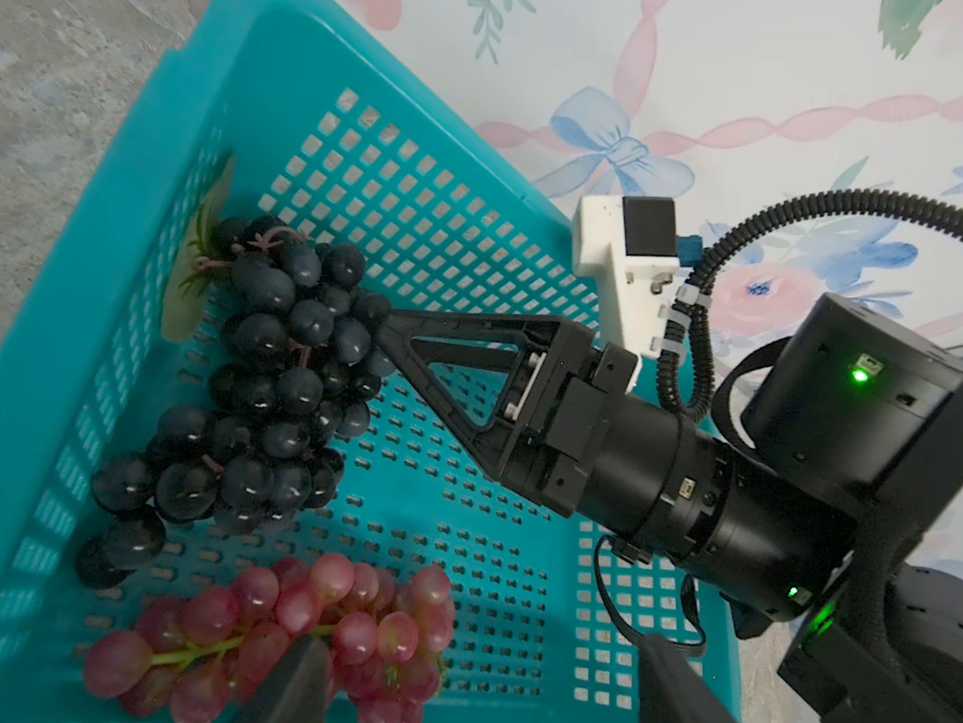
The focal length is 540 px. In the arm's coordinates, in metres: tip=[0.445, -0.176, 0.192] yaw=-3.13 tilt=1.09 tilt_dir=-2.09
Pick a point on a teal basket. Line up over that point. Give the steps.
Teal basket: at (557, 679)
Spot straight below the gripper: (195, 625)
Offset right in the picture ≈ 0.229 m
Offset up in the picture ≈ -0.037 m
Picture right, in the arm's axes = (cos(yaw), sin(yaw)) = (cos(-3.13), sin(-3.13)) = (-1.000, -0.012)
Picture up, in the arm's axes = (-sin(yaw), cos(yaw)) = (0.012, -1.000)
Move = offset right * picture right + offset up * picture up = 0.229 * (-1.000, -0.012) + (-0.037) * (0.012, -1.000) = (-0.229, 0.034) m
New position = tip + move = (0.445, -0.176) + (-0.229, 0.034) = (0.216, -0.142) m
Length of the move = sqrt((-0.229)^2 + 0.034^2) = 0.232 m
Lined up before the move (within 0.02 m)? 0.232 >= 0.02, so no
